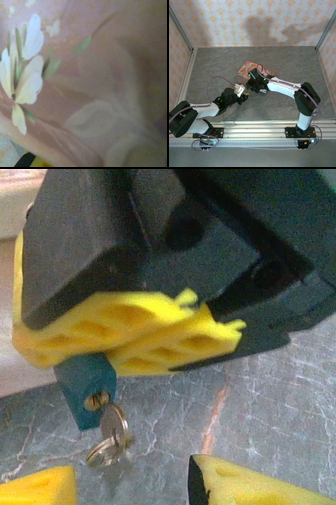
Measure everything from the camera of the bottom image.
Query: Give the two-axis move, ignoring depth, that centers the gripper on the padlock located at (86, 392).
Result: left by 1.2 cm / up by 2.4 cm
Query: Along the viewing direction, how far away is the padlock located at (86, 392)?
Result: 8.7 cm
